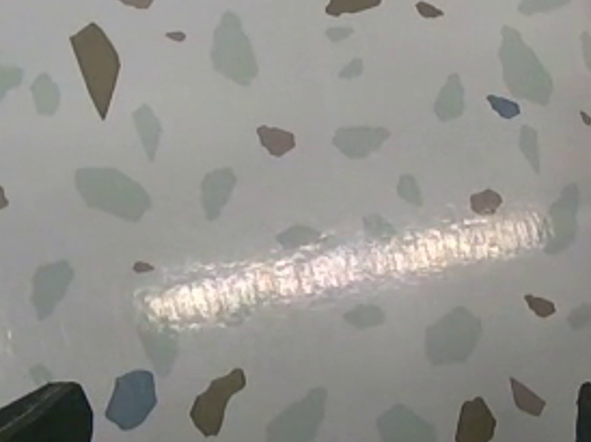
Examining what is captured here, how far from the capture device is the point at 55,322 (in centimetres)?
22.3

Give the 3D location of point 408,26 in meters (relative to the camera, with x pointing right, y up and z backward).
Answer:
(0.035, 0.059, -0.260)

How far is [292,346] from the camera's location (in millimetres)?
233

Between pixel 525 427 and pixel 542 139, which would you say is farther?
pixel 542 139

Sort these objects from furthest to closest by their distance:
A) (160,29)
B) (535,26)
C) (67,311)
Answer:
(535,26) → (160,29) → (67,311)

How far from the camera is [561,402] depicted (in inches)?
9.59

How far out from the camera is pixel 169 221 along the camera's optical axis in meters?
0.23

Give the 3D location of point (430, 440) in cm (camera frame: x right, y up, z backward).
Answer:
(3.8, -6.3, -23.4)

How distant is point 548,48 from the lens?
26.7 cm

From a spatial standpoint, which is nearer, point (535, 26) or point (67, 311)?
point (67, 311)

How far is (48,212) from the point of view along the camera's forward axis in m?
0.23

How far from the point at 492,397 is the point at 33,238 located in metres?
0.14

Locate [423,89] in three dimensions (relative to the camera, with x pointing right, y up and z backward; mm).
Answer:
(39, 40, -256)

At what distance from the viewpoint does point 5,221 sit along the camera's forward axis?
0.741 feet

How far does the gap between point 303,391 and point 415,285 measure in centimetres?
4.5

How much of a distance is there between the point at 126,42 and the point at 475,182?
0.357ft

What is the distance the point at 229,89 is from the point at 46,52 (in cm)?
5.0

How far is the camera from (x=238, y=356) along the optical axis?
0.23 metres

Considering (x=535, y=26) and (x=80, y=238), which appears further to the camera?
(x=535, y=26)

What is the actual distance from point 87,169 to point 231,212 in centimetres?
4.0

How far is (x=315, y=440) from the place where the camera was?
8.99 inches

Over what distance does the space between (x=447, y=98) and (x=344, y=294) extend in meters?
0.07

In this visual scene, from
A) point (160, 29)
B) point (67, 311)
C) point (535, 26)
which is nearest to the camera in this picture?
point (67, 311)
